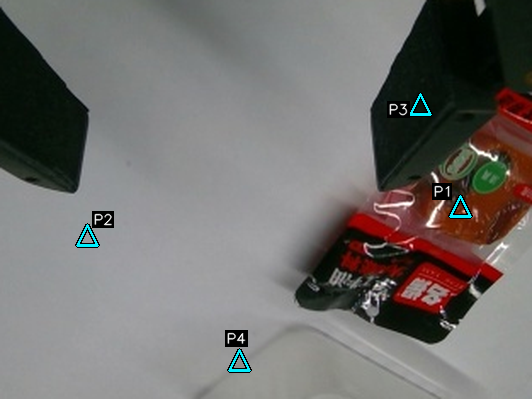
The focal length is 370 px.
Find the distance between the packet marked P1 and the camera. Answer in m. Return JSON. {"result_m": 0.189}
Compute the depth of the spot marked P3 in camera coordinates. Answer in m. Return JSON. {"result_m": 0.072}
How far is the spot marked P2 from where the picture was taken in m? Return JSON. {"result_m": 0.201}
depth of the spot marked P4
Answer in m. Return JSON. {"result_m": 0.273}
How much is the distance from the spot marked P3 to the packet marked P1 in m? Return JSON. {"result_m": 0.137}
